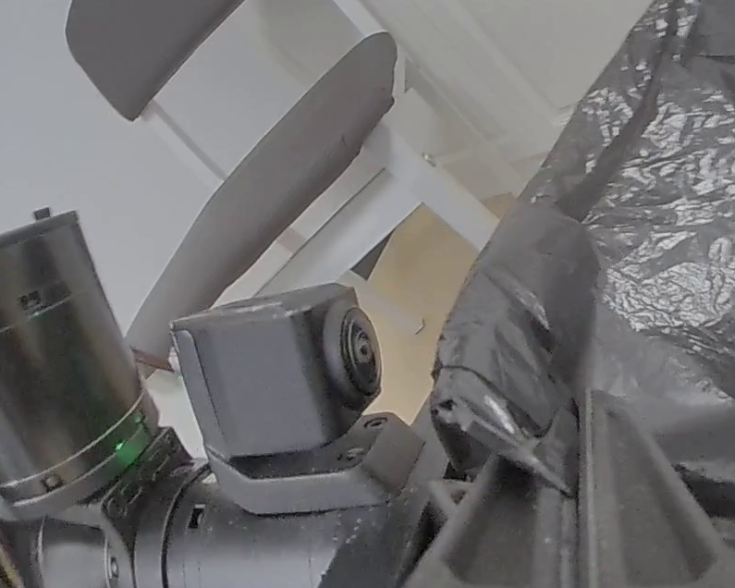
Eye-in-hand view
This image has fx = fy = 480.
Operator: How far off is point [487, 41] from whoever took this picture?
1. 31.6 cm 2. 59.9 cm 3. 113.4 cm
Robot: 2
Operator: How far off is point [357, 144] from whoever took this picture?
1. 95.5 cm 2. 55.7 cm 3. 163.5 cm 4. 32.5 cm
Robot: 4
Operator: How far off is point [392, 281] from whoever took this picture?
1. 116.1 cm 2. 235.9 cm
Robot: 1
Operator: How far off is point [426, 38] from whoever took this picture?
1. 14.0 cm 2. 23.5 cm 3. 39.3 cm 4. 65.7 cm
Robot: 4
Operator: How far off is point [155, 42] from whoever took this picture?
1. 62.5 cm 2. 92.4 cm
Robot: 1
